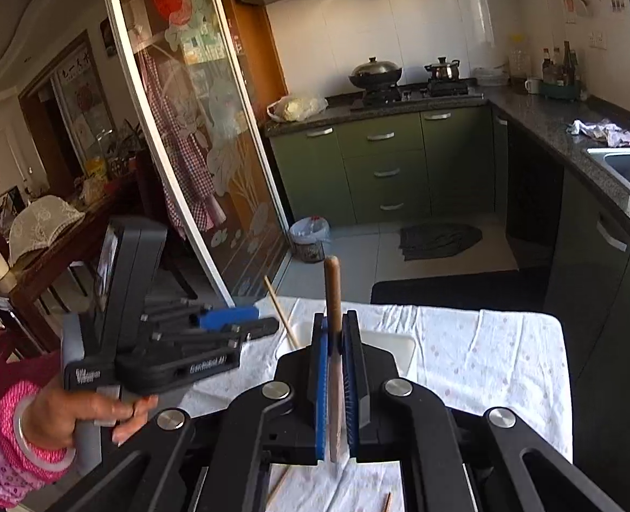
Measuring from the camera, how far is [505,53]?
1677mm

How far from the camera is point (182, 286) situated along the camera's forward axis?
6.604 ft

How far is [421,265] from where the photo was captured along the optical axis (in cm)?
177.2

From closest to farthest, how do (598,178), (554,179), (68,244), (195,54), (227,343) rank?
(227,343)
(598,178)
(554,179)
(195,54)
(68,244)

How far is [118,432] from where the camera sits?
192 millimetres

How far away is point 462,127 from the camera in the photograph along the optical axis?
1.584 meters

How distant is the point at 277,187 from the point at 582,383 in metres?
1.858

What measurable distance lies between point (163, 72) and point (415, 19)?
1.636 m

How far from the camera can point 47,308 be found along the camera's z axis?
2462 millimetres

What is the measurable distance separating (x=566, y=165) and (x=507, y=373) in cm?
69.6

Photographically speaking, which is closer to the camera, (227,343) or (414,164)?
(227,343)

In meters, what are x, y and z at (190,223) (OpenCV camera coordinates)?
(-0.478, -0.122, 1.221)

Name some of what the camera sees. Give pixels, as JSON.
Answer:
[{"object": "glass sliding door", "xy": [181, 147]}, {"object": "basket", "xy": [400, 348]}]

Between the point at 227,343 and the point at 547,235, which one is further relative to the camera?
the point at 547,235

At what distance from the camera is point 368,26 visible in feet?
5.945

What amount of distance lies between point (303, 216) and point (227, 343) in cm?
198.3

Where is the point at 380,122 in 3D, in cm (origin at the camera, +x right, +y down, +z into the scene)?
(34.9, -72.2, 168.8)

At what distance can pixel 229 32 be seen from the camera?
1.496 meters
